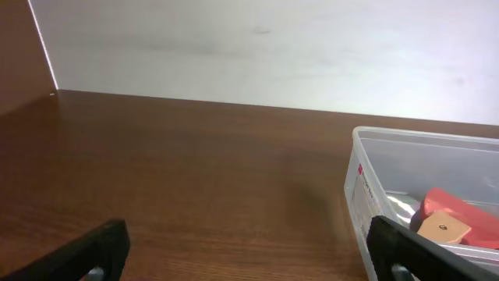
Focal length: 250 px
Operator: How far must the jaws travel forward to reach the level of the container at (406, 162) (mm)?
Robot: 226 millimeters
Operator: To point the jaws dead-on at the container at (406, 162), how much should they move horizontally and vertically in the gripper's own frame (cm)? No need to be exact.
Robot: right 21 centimeters, down 11 centimeters
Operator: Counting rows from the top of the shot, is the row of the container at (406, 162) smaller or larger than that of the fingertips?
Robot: smaller
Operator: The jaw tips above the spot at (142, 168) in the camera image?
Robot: no
